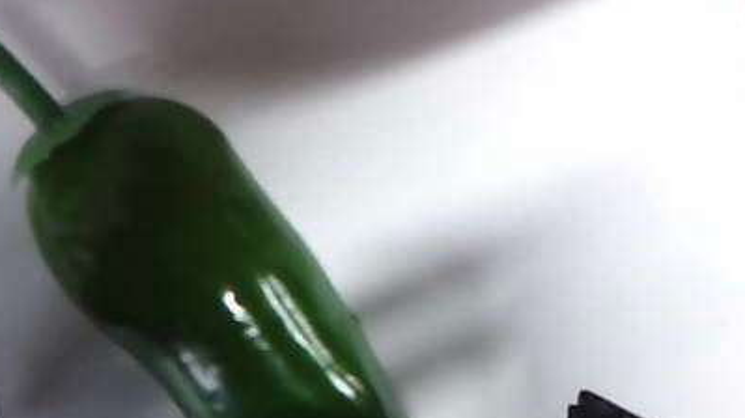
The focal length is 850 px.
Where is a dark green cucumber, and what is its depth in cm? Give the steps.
Location: (234, 348)
Opposite edges: (176, 404), (333, 287)
Size in the image = √((333 - 176)² + (404 - 287)²) = 196 px
True size ≈ 2.8 cm
Depth = focal length × true size / size in the image = 850 × 2.8 / 196 = 12.1 cm
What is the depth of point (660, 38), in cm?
16.4
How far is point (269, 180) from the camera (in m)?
0.150
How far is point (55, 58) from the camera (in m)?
0.142
